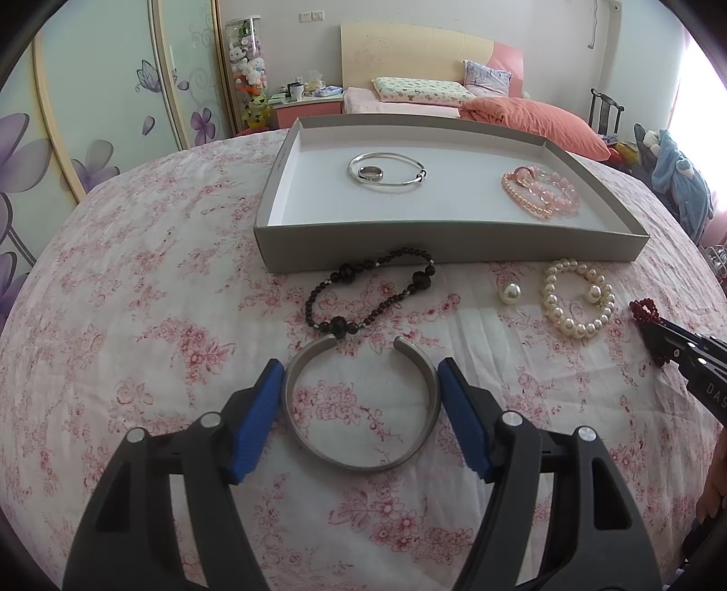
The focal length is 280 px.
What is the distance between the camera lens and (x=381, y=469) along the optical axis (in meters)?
0.096

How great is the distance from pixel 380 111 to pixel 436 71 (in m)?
0.857

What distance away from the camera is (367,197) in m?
0.207

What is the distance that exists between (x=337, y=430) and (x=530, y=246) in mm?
153

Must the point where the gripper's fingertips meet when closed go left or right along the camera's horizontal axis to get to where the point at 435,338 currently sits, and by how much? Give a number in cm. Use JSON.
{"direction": "right", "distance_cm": 3.6}

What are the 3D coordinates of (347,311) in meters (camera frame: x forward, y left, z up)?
(0.144, 0.008, -0.007)

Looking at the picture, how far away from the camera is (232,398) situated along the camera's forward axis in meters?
0.086

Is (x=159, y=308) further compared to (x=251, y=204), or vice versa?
(x=251, y=204)

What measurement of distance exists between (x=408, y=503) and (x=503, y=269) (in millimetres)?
144

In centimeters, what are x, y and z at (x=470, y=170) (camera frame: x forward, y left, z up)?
(24.4, -10.8, 12.6)

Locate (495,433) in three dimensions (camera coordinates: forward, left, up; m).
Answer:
(0.069, -0.040, -0.041)

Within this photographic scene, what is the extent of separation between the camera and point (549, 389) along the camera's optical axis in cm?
11.3

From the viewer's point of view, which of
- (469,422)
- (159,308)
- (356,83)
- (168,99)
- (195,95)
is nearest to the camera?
(469,422)

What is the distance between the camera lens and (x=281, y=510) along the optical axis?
0.277 ft

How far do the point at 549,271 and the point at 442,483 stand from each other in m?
0.145

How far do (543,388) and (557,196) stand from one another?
8.58 inches

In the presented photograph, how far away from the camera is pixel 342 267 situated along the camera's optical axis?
6.05 inches

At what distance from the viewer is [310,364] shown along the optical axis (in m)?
0.126

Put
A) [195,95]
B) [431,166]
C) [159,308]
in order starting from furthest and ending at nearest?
[195,95] → [431,166] → [159,308]

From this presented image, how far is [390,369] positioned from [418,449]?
3.9 centimetres

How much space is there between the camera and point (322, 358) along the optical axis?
0.421ft

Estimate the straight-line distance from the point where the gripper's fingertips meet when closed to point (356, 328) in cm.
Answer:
2.0

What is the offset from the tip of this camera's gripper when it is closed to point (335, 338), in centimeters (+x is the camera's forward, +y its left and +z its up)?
(0.1, 1.3, 1.5)

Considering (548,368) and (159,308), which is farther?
(159,308)

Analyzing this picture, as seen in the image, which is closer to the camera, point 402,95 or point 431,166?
point 431,166

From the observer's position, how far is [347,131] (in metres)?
0.270

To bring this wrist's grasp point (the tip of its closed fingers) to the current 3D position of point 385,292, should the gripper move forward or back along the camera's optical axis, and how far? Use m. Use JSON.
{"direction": "forward", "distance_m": 0.021}
